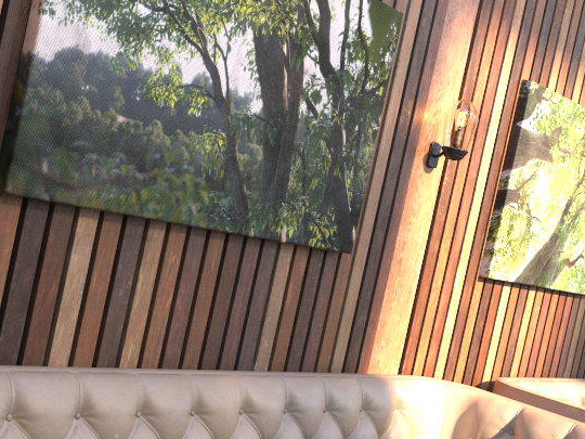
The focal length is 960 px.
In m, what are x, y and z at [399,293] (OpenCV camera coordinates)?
(0.48, 0.33, 4.34)

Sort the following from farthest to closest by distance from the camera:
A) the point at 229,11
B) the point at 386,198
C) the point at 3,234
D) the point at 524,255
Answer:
the point at 524,255
the point at 386,198
the point at 229,11
the point at 3,234

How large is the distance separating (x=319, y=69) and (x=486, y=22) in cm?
127

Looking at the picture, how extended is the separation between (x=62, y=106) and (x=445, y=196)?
2.21 metres

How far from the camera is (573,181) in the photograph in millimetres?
5285

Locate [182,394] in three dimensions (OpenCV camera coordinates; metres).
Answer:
(-0.36, 0.57, 3.12)

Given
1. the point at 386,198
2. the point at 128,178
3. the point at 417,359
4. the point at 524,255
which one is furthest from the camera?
the point at 524,255

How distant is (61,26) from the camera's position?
271cm

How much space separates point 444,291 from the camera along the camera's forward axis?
4.60m

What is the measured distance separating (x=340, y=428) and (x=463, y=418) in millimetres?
760

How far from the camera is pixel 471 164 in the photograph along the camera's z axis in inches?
181

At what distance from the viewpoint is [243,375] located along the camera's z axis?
135 inches

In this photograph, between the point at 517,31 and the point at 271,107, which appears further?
the point at 517,31

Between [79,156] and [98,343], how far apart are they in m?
0.65

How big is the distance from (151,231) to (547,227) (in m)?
2.69

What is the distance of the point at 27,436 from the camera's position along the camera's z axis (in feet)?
8.72

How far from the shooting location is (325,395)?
3.73 meters

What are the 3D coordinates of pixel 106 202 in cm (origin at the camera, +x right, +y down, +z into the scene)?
(-57, -5, 293)

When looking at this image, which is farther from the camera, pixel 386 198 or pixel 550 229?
pixel 550 229

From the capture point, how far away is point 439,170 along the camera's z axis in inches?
174

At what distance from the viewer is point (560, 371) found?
5.71 meters

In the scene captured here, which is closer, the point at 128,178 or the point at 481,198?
the point at 128,178

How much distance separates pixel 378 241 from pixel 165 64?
58.4 inches
